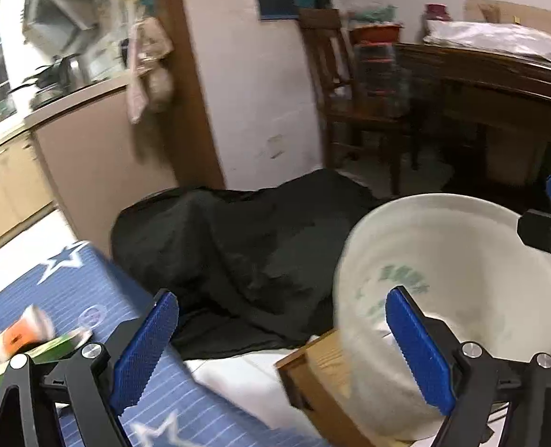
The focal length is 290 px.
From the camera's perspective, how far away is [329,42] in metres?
1.270

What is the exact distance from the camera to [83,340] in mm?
258

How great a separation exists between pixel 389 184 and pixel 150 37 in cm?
125.8

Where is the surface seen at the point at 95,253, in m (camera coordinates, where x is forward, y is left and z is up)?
(0.434, 0.313, -0.056)

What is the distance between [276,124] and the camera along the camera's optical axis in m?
1.227

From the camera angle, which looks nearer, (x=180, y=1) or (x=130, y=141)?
(x=180, y=1)

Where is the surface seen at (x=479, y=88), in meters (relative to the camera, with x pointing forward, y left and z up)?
(0.567, -0.540, 0.349)

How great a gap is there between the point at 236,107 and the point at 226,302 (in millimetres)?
697

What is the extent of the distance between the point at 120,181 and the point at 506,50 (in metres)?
1.566

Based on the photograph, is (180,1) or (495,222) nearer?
(495,222)

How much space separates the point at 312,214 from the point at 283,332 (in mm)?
433

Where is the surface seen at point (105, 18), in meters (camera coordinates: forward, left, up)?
(1.023, 0.886, 1.039)

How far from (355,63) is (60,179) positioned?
1.584 metres

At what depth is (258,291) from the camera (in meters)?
0.828

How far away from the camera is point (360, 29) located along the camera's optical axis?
1.312 m

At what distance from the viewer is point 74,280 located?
0.375 m

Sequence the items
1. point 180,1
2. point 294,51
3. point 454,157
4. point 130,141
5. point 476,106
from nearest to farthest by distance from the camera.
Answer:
point 476,106 < point 180,1 < point 130,141 < point 294,51 < point 454,157

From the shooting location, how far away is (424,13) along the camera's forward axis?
119.6 centimetres

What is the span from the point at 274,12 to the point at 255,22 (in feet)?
0.503

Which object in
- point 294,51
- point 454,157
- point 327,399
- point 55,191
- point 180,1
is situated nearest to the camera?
point 327,399

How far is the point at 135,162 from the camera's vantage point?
1.066 metres

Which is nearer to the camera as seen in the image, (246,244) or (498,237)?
(498,237)

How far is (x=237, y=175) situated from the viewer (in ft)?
3.724
